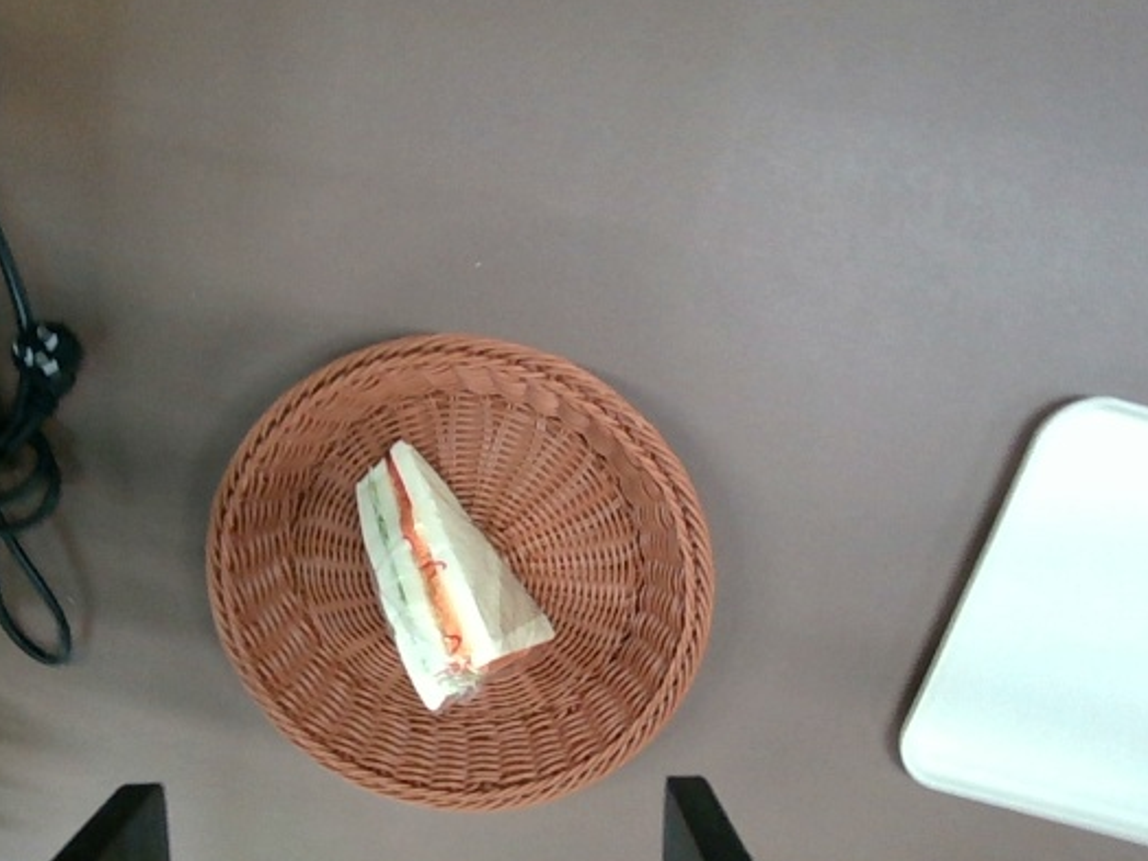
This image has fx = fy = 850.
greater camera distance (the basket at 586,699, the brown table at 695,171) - The basket.
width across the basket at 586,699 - 0.290 meters.
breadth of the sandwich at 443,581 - 0.071 meters.
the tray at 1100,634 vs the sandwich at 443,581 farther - The tray.
